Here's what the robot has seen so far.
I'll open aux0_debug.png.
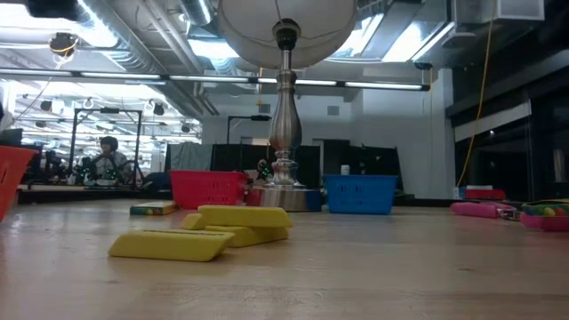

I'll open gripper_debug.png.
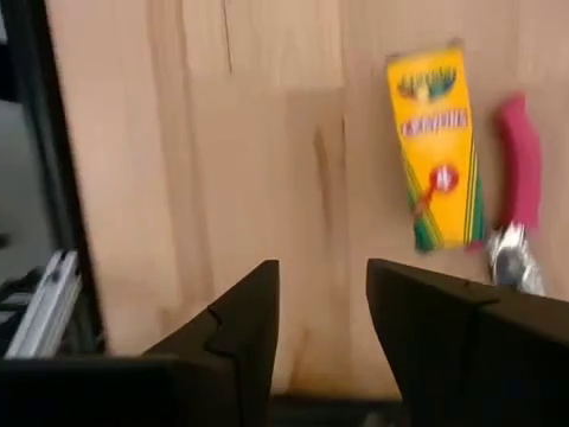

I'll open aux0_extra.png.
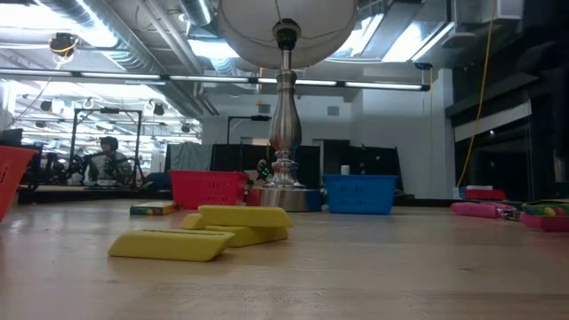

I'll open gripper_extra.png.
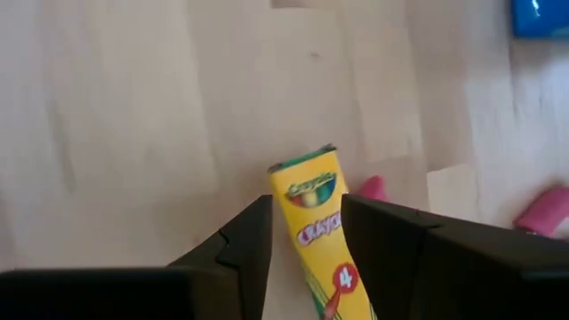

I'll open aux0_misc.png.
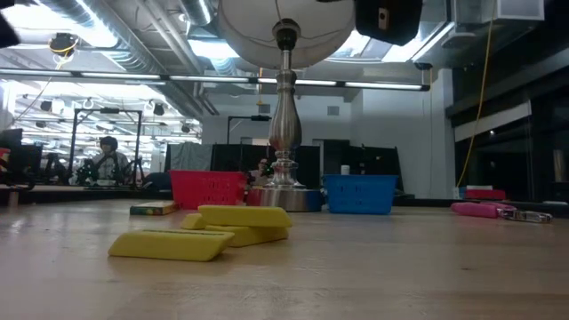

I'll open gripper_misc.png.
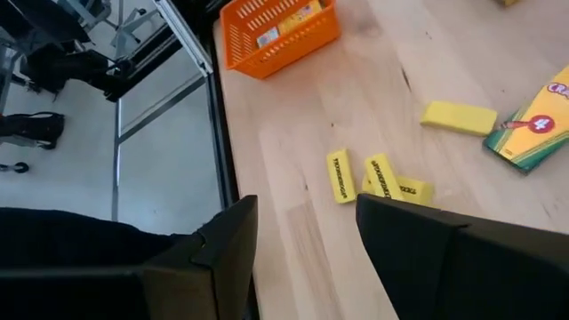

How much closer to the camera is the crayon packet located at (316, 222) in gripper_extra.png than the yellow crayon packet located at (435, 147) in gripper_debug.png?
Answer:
5.1 cm
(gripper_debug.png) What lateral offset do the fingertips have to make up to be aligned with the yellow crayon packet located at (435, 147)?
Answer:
6.1 cm to the right
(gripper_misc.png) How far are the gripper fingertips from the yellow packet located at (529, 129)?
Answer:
21.4 cm
